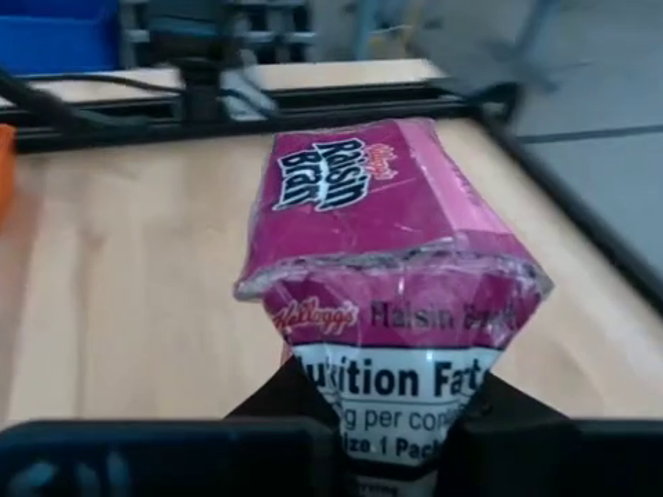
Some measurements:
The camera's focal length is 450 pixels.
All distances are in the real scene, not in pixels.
The segment joining pixel (x=640, y=372) and pixel (x=590, y=37) has a length of 374 cm.
In this image, the depth of pixel (x=521, y=75) is roughly 273 cm.
The depth gap between pixel (x=398, y=365) and the farther pixel (x=590, y=37) is 324 cm.
